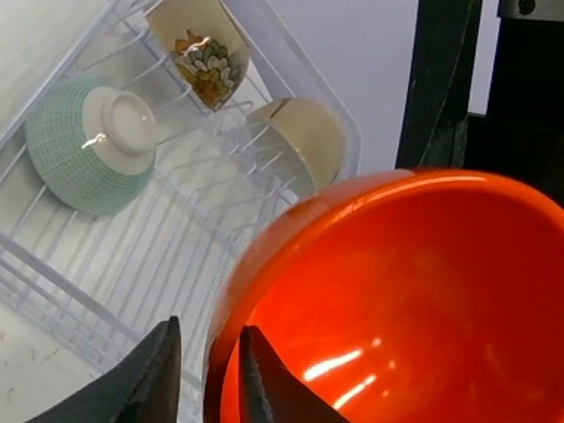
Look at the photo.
Should the hand be moved left or right to match up with the dish rack at pixel (x=94, y=279)? left
How far sideways must you move the gripper to be aligned with the orange bowl at pixel (x=432, y=299)? In centimetres, please. Positive means right. 6.8
gripper pushed 8.8cm where it points... still short of the dish rack at pixel (x=94, y=279)? Write 1 for yes and 0 for no. 1
Along the direction of approach, how far does the orange bowl at pixel (x=432, y=299) lie ahead of the tips? In centimetres, please. 2.6
